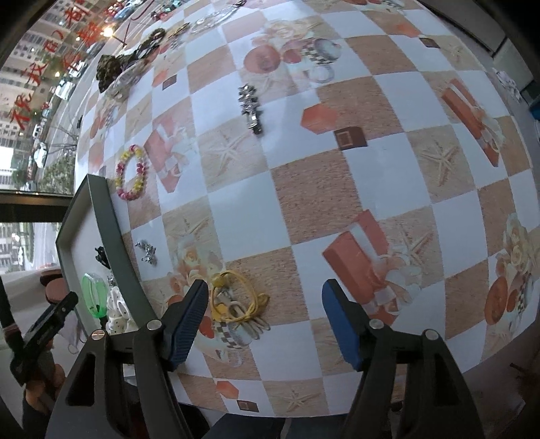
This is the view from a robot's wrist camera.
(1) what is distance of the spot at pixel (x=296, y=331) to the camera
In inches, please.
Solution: 6.6 in
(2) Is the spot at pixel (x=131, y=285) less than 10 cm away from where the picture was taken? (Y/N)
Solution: N
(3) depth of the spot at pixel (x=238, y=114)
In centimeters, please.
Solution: 18.2 cm
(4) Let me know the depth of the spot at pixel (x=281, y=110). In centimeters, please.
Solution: 16.8 cm
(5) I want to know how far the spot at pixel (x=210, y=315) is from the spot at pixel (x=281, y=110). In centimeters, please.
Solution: 21.1 cm
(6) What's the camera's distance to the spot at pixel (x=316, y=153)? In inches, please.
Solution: 6.3 in
